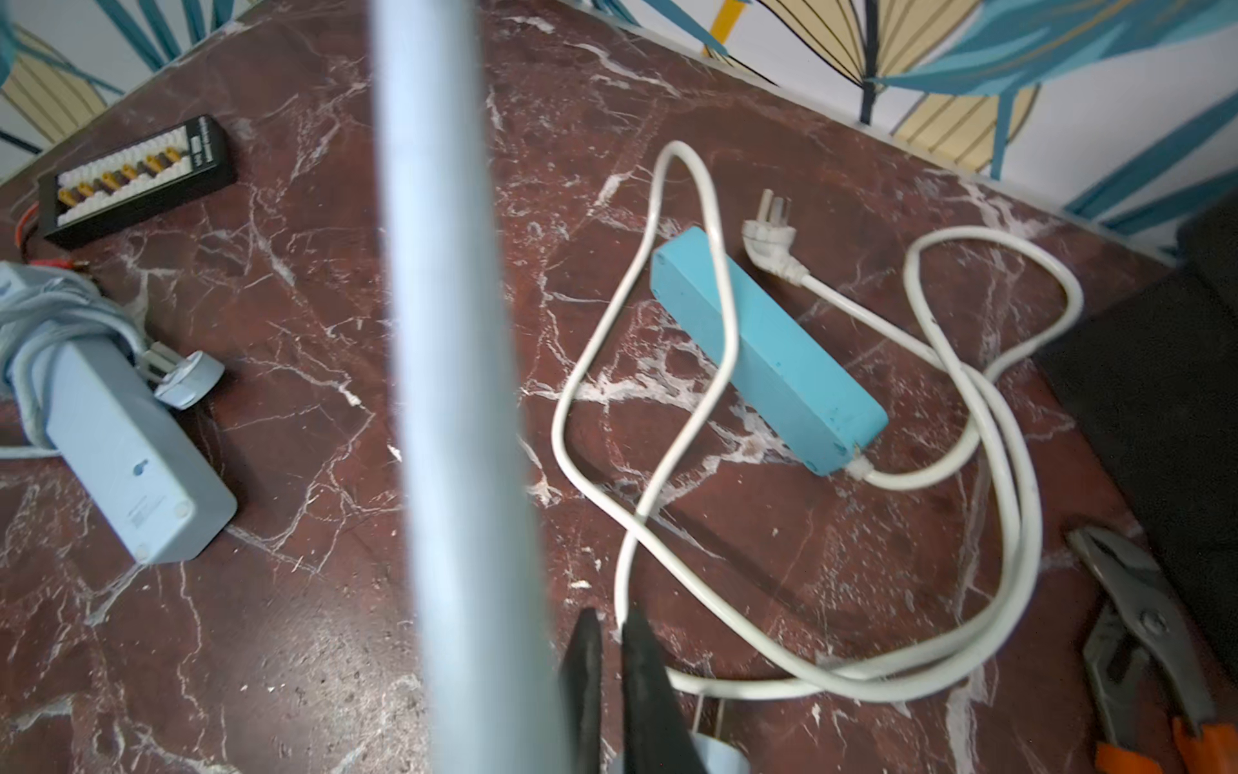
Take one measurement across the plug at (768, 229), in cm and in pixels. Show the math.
Real size ≈ 5.5 cm
Opposite edges: (760, 200), (782, 278)
Size in the image = √((782 − 760)² + (278 − 200)²) = 81 px
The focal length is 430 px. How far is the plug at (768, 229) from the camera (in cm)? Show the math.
Distance = focal length × real size / size in the image = 430 × 5.5 / 81 = 29.2 cm
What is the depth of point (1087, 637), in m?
0.229
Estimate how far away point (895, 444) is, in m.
0.270
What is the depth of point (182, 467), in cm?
25.8
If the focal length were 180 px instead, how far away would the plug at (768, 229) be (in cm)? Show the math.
Distance = focal length × real size / size in the image = 180 × 5.5 / 81 = 12.2 cm
